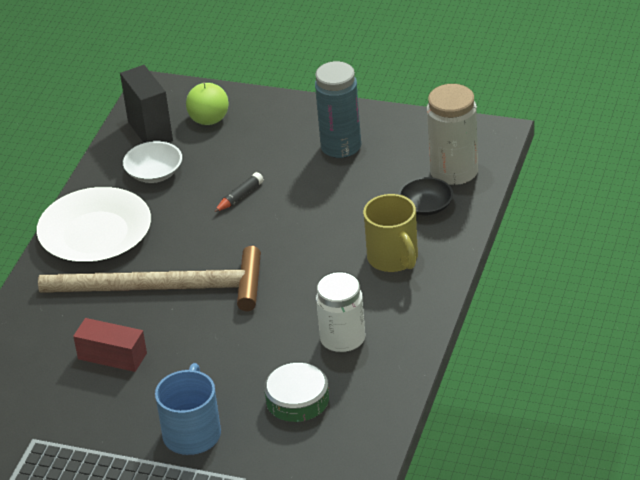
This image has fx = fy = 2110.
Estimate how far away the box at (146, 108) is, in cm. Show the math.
Physical size ≈ 11.8 cm
Endpoints: (140, 66), (152, 141)
Size in the image = √((152 - 140)² + (141 - 66)²) = 76 px
Depth = focal length · physical size / size in the image = 2110 · 11.8 / 76 = 327.6 cm
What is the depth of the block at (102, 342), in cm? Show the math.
Physical size ≈ 10.3 cm
Endpoints: (73, 336), (146, 352)
Size in the image = √((146 - 73)² + (352 - 336)²) = 75 px
Depth = focal length · physical size / size in the image = 2110 · 10.3 / 75 = 289.8 cm
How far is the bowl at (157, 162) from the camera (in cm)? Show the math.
Physical size ≈ 8.7 cm
Endpoints: (123, 162), (180, 162)
Size in the image = 180 - 123 = 57 px
Depth = focal length · physical size / size in the image = 2110 · 8.7 / 57 = 322.1 cm
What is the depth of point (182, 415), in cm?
272.1
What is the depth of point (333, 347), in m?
2.88
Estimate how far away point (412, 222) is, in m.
2.98
